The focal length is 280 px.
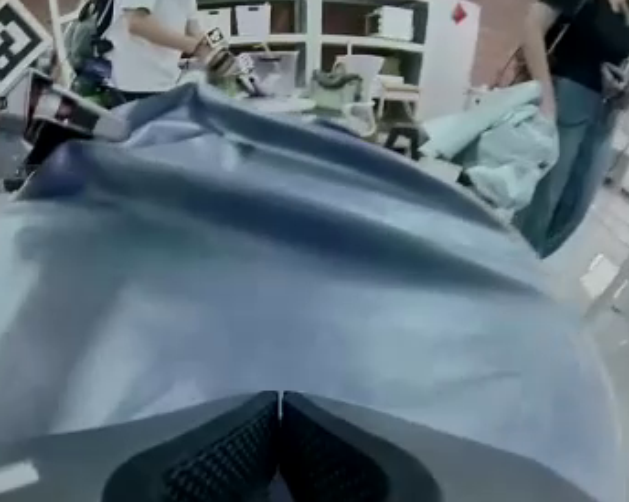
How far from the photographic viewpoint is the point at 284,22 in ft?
7.193

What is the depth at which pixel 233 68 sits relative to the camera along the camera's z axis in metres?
0.937

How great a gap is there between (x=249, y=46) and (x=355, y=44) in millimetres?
864

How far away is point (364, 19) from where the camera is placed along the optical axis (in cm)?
219.2

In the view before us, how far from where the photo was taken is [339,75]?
192.4 cm

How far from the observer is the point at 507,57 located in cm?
274.5

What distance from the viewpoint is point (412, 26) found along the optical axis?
201.7 cm

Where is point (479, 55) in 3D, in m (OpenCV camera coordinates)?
(2.022, -2.343, 2.704)

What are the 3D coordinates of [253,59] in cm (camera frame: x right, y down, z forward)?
(-43.1, -144.8, 180.7)

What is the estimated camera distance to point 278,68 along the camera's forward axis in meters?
1.918

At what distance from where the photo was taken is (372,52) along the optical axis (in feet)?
7.301

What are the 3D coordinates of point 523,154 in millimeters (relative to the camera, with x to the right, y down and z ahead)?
(571, -264, 644)

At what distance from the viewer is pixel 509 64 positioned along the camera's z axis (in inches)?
110.56

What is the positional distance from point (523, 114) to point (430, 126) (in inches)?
15.76
